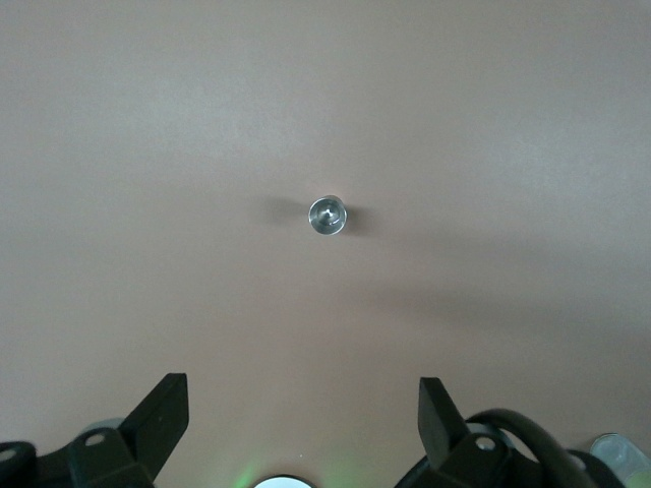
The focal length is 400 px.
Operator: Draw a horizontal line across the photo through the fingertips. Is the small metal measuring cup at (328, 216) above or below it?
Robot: above
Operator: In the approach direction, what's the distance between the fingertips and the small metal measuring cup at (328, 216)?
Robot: ~43.5 centimeters
